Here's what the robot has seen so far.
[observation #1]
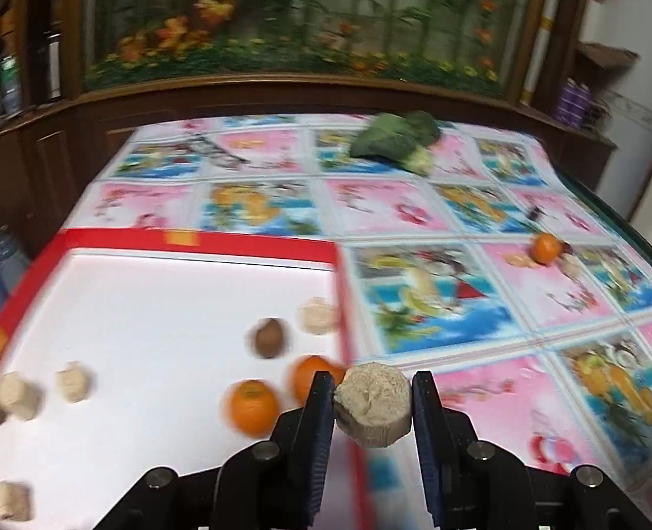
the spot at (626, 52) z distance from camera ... 1.03 m
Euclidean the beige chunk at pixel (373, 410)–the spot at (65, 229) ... 0.31 m
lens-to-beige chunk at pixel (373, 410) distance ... 0.11 m
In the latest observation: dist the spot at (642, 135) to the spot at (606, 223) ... 1.25 m
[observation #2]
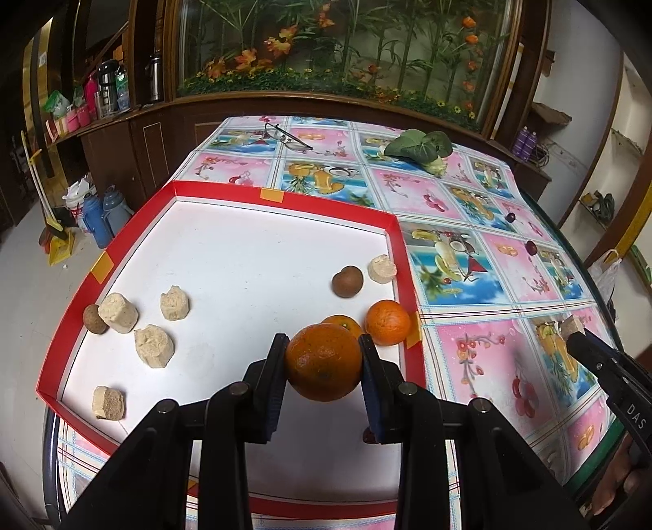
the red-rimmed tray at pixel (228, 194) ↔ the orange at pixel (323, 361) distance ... 0.21 m
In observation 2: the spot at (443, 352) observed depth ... 0.18 m
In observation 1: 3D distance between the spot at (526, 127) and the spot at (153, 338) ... 1.54 m
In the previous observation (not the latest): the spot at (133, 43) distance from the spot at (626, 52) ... 2.05 m
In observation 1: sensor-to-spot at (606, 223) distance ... 0.46 m
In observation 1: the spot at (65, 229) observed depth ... 0.26 m
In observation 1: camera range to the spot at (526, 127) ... 1.27 m
